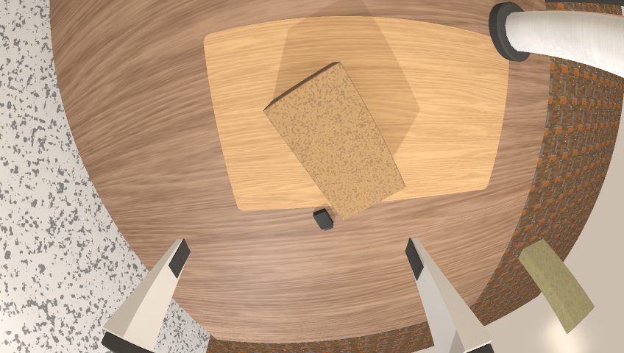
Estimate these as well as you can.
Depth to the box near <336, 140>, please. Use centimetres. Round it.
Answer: 21 centimetres or so.
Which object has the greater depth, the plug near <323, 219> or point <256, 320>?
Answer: That would be point <256, 320>.
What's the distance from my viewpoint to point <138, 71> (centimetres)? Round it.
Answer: I'd estimate 22 centimetres.
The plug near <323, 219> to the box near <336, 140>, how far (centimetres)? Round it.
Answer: I get 15 centimetres.
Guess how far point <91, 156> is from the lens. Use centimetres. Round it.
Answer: About 28 centimetres.
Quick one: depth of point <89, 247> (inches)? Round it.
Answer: Point <89, 247> sits about 11 inches away.
